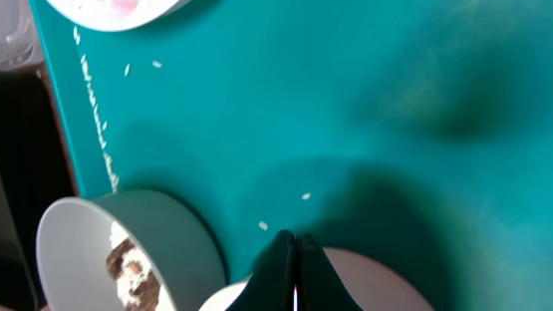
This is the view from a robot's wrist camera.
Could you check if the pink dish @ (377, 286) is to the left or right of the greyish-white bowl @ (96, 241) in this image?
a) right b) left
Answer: a
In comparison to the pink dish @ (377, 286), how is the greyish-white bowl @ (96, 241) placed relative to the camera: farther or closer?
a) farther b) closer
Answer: a
